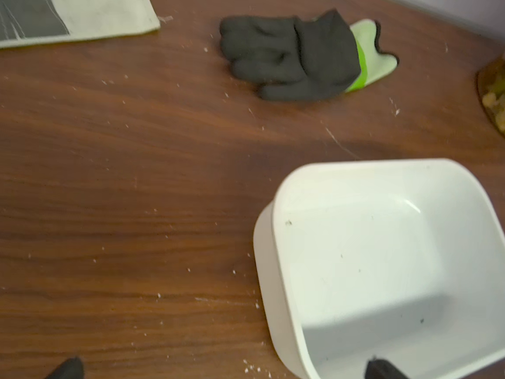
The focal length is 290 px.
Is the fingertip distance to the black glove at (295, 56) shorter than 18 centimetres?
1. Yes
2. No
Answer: 2
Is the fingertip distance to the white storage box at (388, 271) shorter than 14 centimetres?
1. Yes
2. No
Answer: 2
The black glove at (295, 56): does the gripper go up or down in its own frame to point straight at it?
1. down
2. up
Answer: 2
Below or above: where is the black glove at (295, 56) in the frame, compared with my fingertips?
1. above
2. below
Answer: 1
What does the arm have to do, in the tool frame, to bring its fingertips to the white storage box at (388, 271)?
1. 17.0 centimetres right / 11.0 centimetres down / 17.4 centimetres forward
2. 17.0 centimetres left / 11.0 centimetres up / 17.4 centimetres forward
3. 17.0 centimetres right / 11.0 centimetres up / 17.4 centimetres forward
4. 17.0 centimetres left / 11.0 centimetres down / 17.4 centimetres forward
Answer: 1
